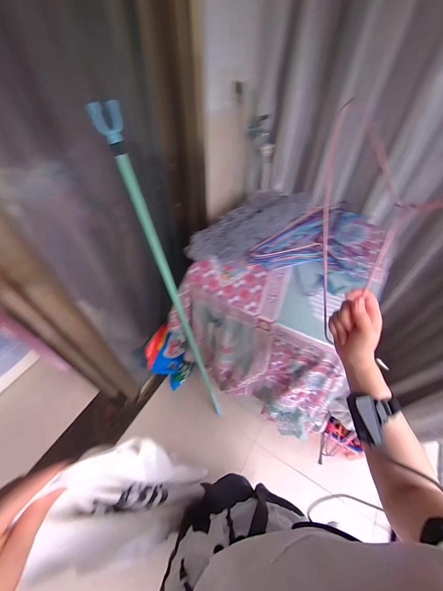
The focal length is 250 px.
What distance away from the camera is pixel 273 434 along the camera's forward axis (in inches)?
47.91

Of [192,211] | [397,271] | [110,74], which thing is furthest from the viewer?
[397,271]

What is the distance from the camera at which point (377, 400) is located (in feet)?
1.26

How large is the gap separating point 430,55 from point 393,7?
0.19 meters

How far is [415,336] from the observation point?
1.29 meters

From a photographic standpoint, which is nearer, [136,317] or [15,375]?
[136,317]

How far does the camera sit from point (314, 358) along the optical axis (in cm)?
66.8

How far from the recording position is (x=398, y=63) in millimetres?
747

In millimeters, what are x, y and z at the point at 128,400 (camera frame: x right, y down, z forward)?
(-491, 554, 1308)

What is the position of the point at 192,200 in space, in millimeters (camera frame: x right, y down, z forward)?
(-110, -361, 931)

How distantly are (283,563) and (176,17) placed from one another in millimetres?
999

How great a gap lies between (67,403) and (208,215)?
5.264 ft

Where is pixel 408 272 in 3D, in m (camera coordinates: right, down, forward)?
(0.849, -0.108, 1.113)

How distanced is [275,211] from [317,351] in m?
0.46

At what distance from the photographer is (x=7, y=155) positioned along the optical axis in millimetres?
806

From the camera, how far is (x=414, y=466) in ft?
1.16

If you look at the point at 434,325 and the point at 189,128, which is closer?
the point at 189,128

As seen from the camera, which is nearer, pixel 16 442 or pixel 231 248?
pixel 231 248

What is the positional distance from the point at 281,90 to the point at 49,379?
194.5 centimetres

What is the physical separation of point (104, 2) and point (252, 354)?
95.0 centimetres

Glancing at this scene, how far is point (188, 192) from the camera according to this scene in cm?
90.5

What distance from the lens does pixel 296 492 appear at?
3.506 ft

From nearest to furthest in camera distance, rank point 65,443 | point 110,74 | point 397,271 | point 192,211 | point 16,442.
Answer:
point 110,74 < point 192,211 < point 397,271 < point 65,443 < point 16,442
